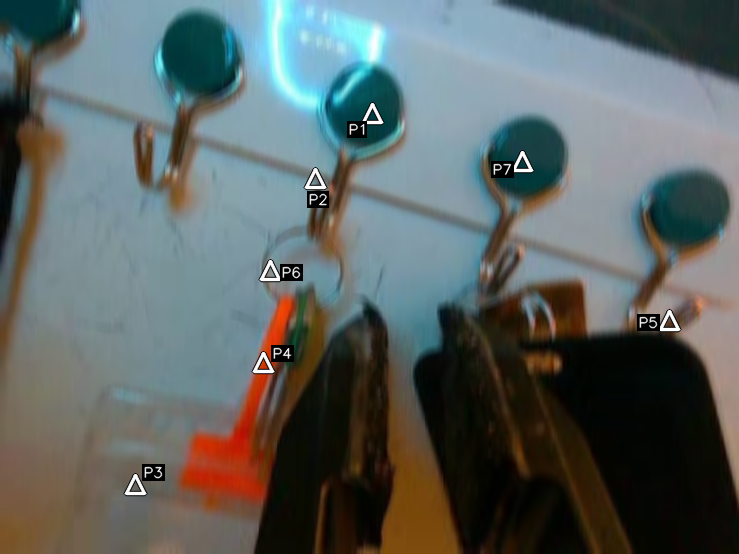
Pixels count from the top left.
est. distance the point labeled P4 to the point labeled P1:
7.1 cm
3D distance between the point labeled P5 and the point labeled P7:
5.8 cm
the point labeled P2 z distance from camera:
12.3 cm
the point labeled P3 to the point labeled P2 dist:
10.0 cm
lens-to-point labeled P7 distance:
11.7 cm
